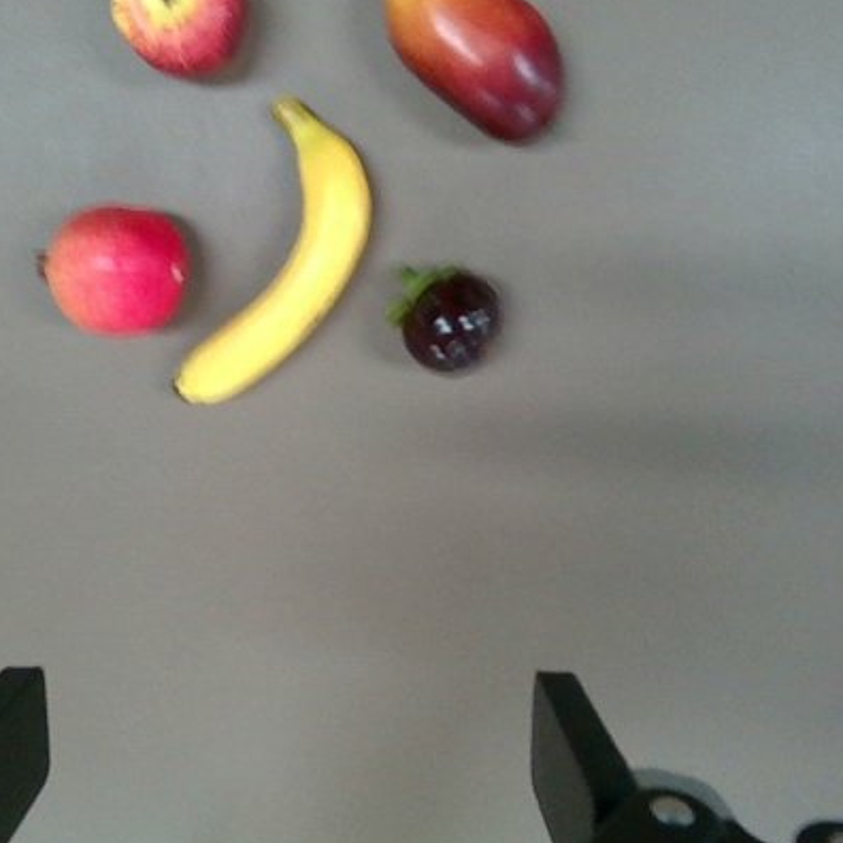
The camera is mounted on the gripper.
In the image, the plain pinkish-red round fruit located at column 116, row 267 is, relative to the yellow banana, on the left.
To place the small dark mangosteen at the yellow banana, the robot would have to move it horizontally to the left in the image.
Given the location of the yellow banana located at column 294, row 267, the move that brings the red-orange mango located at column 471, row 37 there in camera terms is 0.094 m left, 0.110 m down and 0.058 m forward.
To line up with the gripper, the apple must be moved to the right in this image.
